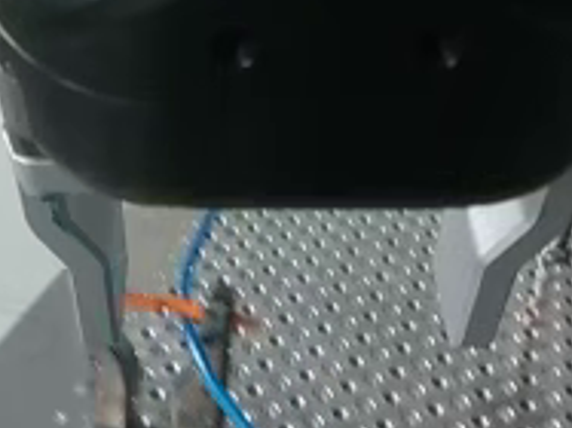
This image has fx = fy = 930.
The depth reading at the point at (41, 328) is 44.0 cm.
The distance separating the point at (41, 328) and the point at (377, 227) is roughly 21.9 cm.
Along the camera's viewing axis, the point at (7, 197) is 145.4 cm out.
